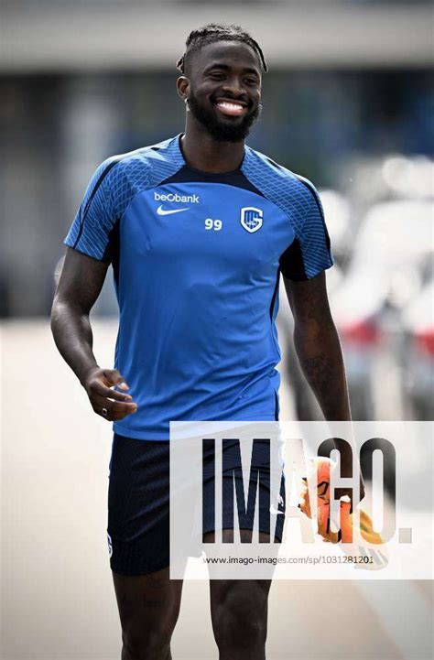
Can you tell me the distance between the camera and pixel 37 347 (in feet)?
164

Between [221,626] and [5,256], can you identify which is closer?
[221,626]

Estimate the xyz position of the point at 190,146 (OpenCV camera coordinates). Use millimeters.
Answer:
(-85, -600, 8977)

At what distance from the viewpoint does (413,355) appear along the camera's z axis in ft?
61.4

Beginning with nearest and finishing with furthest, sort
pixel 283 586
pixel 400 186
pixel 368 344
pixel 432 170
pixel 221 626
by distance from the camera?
1. pixel 221 626
2. pixel 283 586
3. pixel 368 344
4. pixel 400 186
5. pixel 432 170

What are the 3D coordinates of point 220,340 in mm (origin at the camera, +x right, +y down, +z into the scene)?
(10, 31, 8547)

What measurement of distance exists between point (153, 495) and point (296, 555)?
21.0 ft

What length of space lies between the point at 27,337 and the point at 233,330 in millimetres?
49746

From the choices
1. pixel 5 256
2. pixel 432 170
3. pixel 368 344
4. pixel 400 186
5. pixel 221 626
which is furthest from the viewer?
pixel 5 256

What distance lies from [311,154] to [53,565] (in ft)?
195

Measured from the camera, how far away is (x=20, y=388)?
3391 centimetres

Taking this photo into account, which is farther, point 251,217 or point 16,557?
point 16,557

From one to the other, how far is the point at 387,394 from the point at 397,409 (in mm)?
543

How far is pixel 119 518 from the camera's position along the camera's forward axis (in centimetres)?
877

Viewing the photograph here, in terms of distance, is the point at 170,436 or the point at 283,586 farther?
the point at 283,586

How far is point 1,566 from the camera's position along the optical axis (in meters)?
14.7

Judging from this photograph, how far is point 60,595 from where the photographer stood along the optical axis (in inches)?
529

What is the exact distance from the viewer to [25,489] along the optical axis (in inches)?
763

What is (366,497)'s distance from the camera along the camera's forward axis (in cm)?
1736

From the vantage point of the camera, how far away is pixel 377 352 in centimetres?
2045

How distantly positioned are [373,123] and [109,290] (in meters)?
12.9

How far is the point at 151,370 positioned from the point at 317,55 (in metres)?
71.3

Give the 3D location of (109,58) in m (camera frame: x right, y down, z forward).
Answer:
(-3.13, -7.90, 79.62)
